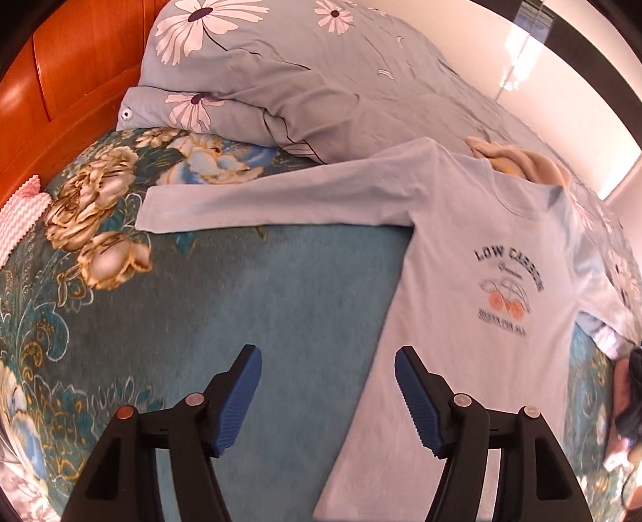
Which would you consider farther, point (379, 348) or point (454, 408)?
point (379, 348)

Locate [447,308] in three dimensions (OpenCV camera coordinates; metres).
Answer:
(0.147, 0.053, 0.269)

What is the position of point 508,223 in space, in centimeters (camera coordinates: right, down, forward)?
(26.7, -5.8, 29.1)

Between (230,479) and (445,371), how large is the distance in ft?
0.790

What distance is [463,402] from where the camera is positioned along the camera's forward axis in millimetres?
65

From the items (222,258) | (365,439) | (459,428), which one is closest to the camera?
(459,428)

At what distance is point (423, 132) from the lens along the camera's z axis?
1.365 ft

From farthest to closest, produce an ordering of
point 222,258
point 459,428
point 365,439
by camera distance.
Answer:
point 222,258, point 365,439, point 459,428

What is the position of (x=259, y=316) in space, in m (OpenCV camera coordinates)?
(-0.060, 0.053, 0.238)

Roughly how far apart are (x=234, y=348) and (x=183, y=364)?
5.4cm

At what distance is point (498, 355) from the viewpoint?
247mm

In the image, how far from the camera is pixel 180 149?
348mm

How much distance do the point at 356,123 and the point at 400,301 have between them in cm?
23.6

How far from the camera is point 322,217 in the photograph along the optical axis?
30.1 cm

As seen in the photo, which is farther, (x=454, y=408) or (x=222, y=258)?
(x=222, y=258)

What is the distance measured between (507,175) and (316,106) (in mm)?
299

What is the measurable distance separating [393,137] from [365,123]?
1.68 inches

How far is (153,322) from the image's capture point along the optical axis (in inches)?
8.43

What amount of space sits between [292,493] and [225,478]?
0.061m

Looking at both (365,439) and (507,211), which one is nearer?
(365,439)

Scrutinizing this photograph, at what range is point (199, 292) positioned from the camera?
0.789 ft

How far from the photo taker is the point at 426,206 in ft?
0.982

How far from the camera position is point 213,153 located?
1.149 feet
